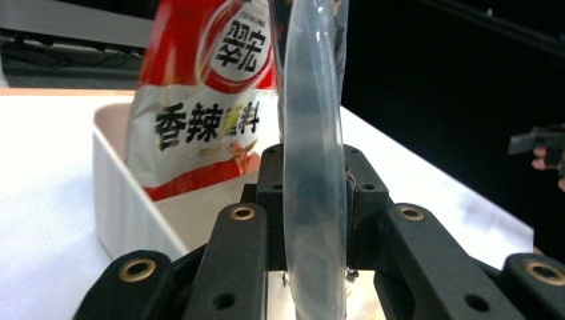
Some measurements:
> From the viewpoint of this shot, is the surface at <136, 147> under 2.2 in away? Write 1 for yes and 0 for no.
0
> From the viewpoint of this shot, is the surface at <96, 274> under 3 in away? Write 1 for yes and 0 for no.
0
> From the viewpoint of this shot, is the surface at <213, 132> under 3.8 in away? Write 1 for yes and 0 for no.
0
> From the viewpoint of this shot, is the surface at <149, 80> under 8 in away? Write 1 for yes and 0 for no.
1
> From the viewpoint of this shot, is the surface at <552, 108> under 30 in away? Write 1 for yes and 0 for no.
0
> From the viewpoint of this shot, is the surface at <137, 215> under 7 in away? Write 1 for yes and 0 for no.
1
